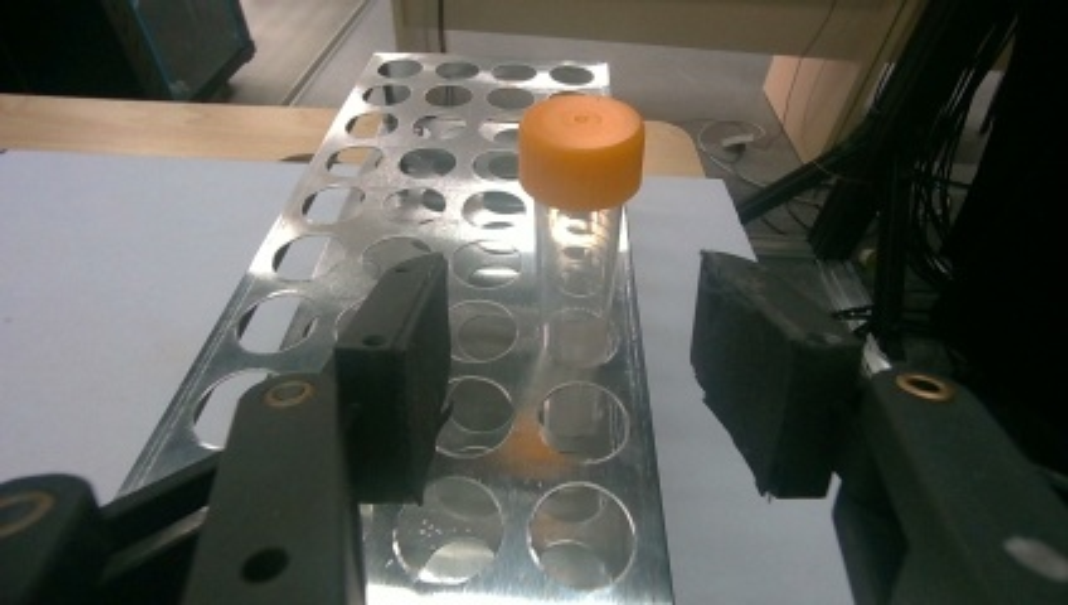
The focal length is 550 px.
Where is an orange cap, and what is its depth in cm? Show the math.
Location: (580, 152)
Opposite edges: (517, 153), (643, 153)
Size in the image = 643 - 517 = 126 px
Physical size ≈ 2.1 cm
Depth = focal length · physical size / size in the image = 550 · 2.1 / 126 = 9.2 cm
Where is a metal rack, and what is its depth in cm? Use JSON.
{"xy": [416, 162], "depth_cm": 18.6}
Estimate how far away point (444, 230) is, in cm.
15.5
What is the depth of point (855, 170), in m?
1.151
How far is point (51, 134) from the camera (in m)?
0.347
